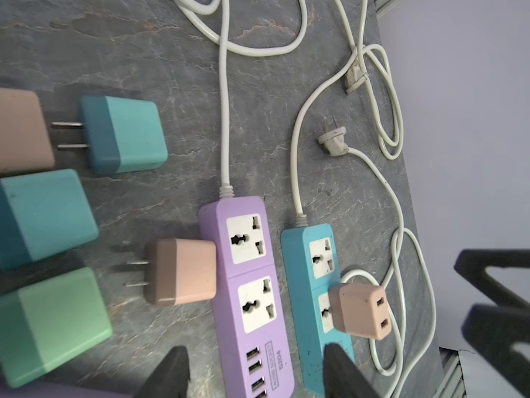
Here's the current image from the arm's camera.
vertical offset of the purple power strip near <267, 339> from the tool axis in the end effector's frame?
83 millimetres down
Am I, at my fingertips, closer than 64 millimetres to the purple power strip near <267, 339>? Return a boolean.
false
